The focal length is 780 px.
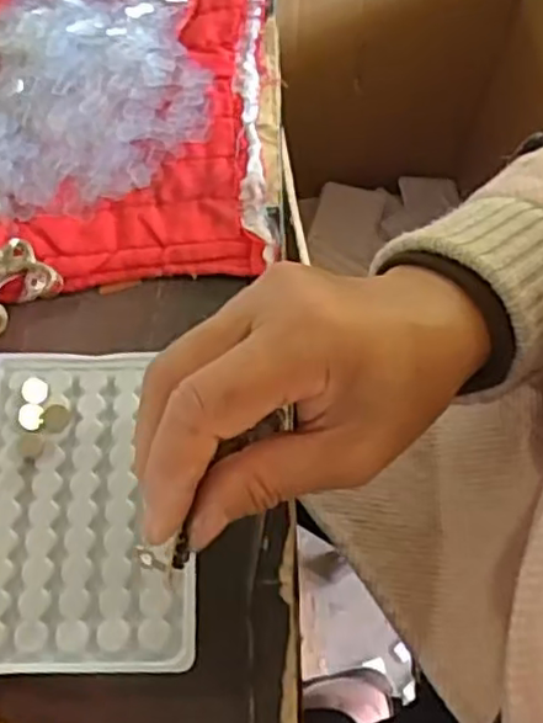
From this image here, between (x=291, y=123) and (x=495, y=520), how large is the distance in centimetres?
70.7

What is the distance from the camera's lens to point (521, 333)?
290mm

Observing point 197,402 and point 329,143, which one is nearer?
point 197,402

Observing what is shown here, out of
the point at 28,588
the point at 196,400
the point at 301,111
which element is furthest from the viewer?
the point at 301,111

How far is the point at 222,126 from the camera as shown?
43.8 centimetres

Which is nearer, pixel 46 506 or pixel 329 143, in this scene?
pixel 46 506

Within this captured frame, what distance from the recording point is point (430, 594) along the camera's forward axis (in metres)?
0.42

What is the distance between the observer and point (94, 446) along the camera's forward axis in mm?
347

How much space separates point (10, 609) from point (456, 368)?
0.20 metres

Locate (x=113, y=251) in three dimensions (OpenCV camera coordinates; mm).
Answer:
(-83, -58, 403)

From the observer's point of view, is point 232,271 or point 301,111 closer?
point 232,271

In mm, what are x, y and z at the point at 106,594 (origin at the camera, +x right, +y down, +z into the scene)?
(-67, 91, 327)

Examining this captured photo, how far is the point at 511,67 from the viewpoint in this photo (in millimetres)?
934

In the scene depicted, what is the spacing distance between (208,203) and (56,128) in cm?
9.9

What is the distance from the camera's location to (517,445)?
0.44 m

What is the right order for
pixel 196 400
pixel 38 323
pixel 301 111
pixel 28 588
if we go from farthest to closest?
pixel 301 111 > pixel 38 323 > pixel 28 588 > pixel 196 400

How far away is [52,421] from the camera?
1.136 feet

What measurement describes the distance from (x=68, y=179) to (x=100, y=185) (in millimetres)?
18

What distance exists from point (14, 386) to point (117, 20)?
0.24 m

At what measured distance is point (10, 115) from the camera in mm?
426

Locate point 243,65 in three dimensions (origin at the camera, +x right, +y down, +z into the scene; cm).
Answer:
(-1.7, -17.9, 45.4)

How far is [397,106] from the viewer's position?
38.55 inches

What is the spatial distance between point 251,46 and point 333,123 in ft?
1.87
